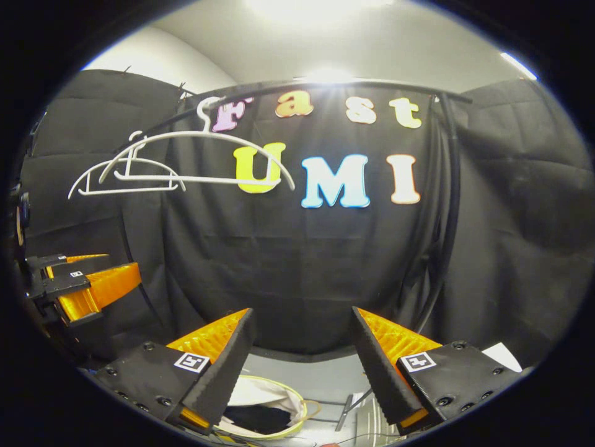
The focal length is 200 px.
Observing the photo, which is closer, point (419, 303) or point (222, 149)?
point (419, 303)

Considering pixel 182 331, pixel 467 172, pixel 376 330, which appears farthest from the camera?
pixel 182 331

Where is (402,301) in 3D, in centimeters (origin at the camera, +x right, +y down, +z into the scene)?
(59.9, 50.2, 94.0)

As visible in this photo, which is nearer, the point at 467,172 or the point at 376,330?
the point at 376,330

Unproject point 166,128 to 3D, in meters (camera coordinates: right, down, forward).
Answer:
(-0.891, -0.735, 0.978)

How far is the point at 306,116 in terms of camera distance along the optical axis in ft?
3.200

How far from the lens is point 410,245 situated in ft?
3.033

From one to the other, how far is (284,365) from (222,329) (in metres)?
1.076

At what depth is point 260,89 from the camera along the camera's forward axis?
0.259 m

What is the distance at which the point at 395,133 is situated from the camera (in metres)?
0.897

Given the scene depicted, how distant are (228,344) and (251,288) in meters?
0.936

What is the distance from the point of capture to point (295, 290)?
3.101 ft

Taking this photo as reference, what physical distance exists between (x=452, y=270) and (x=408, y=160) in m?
0.674

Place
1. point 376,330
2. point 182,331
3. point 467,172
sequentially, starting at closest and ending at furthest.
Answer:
point 376,330 < point 467,172 < point 182,331

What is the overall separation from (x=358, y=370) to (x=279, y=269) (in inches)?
32.28

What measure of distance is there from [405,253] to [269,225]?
0.724 m

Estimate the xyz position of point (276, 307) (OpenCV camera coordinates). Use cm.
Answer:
(-11.4, 49.0, 94.5)

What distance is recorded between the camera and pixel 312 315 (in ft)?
3.083

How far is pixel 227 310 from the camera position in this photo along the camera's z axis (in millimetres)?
961

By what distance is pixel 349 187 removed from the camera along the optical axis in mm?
950

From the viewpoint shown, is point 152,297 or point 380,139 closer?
point 152,297

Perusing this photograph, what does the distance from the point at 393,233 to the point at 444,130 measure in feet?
2.466

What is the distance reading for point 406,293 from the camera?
93.5 cm
